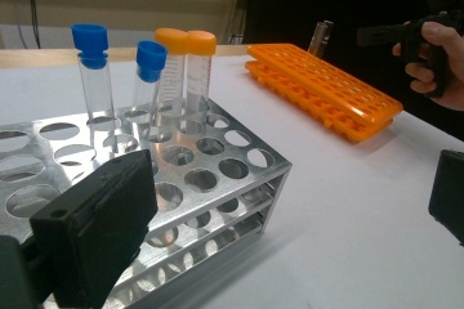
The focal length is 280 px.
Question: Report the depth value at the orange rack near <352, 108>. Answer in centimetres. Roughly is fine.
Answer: It's about 37 cm away.

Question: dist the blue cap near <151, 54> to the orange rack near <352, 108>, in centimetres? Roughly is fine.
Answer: roughly 28 cm

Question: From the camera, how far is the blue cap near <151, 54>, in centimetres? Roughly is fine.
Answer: It's 15 cm away.

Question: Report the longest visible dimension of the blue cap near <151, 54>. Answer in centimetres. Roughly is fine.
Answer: Somewhere around 2 cm.

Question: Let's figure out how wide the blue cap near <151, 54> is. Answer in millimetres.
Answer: Somewhere near 15 mm.

